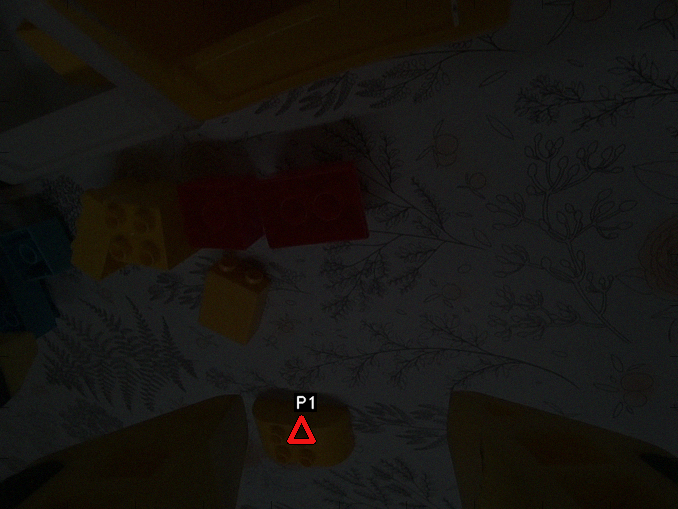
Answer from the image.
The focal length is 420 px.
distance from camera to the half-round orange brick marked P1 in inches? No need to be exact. 10 inches
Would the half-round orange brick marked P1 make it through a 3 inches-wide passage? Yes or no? Yes
